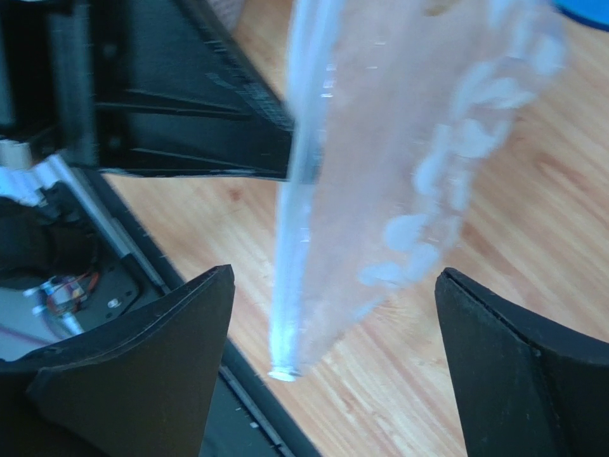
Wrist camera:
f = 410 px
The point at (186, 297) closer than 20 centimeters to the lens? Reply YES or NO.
YES

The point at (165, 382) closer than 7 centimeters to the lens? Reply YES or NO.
NO

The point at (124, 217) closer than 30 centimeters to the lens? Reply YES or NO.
NO

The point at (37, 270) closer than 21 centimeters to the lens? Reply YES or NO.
NO

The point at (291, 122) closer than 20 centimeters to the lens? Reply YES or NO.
YES

